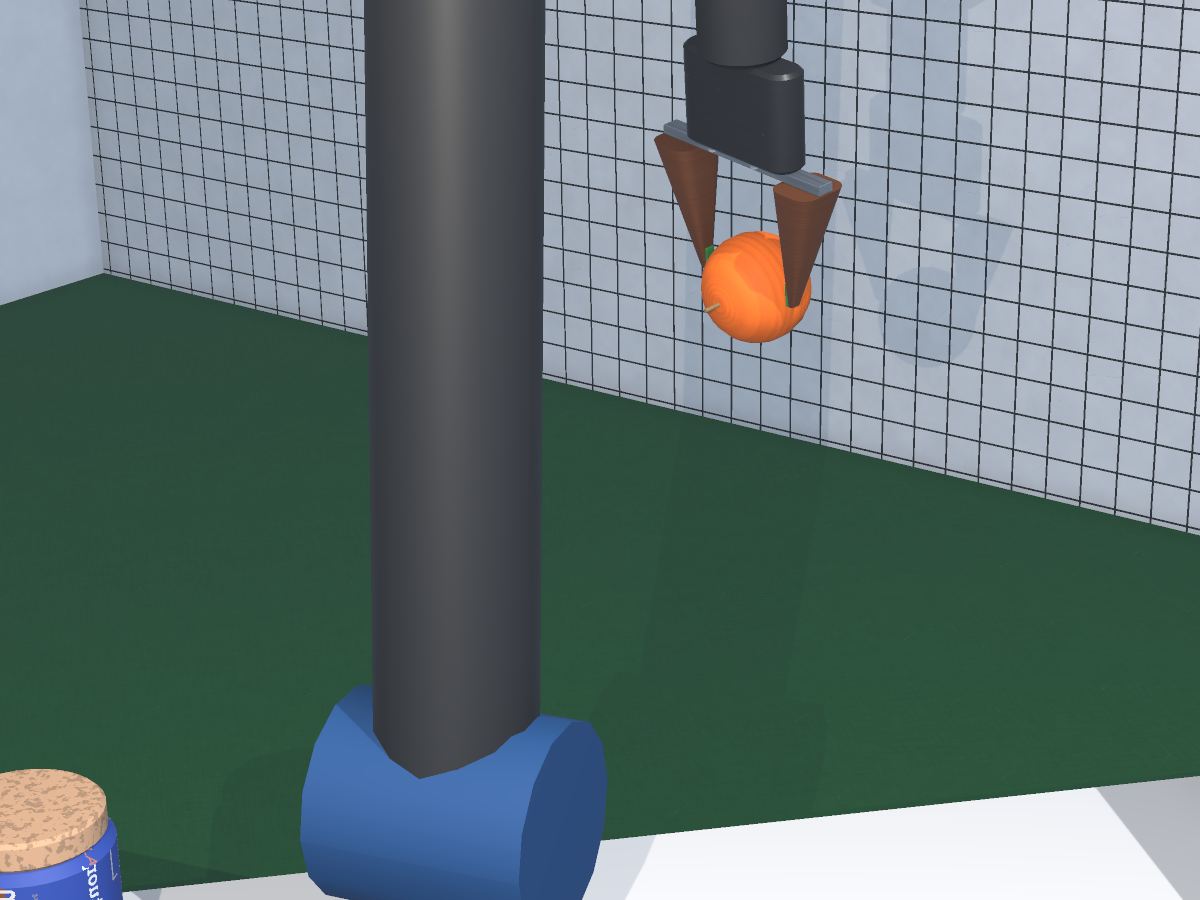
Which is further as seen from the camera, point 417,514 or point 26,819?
point 26,819

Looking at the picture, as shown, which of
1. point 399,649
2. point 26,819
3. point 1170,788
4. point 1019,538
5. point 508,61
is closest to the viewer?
point 508,61

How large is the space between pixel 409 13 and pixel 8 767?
209.3 cm

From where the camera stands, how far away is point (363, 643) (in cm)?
324.9

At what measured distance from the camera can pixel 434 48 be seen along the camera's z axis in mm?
1023

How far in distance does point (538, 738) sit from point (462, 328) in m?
0.19

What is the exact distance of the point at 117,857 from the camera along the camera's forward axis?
1220 mm

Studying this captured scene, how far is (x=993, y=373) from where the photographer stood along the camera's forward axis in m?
3.67

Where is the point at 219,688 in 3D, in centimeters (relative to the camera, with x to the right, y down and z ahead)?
(-47.2, 29.6, 313.3)

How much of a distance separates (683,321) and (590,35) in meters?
0.47

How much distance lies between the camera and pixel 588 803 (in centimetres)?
116.1

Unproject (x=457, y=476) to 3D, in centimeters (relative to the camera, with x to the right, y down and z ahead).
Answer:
(-6.0, 1.1, 107.2)

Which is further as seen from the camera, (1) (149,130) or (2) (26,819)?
(1) (149,130)

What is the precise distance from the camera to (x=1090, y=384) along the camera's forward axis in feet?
11.72

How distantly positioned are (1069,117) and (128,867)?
164.5cm

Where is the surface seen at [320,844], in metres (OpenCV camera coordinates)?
(-0.125, 0.176, 1.130)

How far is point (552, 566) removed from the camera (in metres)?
3.47

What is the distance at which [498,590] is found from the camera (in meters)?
1.09

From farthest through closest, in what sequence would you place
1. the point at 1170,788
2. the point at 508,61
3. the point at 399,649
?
the point at 1170,788 → the point at 399,649 → the point at 508,61

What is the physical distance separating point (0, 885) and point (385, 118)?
0.41 m

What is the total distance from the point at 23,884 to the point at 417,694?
0.733 ft

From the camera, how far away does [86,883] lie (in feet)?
3.91

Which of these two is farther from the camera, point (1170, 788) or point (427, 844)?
point (1170, 788)
